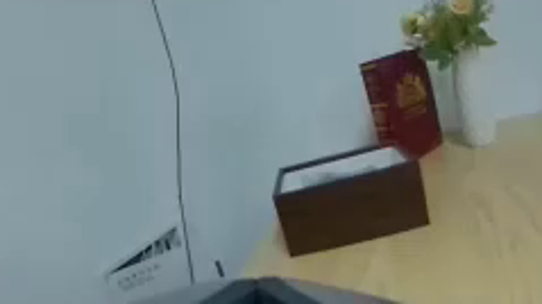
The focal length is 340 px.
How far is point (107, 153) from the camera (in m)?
0.87
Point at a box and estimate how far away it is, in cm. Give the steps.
Position in the image: (339, 200)
Endpoints: (277, 214), (420, 182)
Size in pixels = √((420 - 277)² + (214 - 182)²) = 147 px
Real size ≈ 19.7 cm
Depth = focal length × real size / size in pixels = 340 × 19.7 / 147 = 45.6 cm
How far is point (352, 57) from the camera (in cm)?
83.4
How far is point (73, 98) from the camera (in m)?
0.80
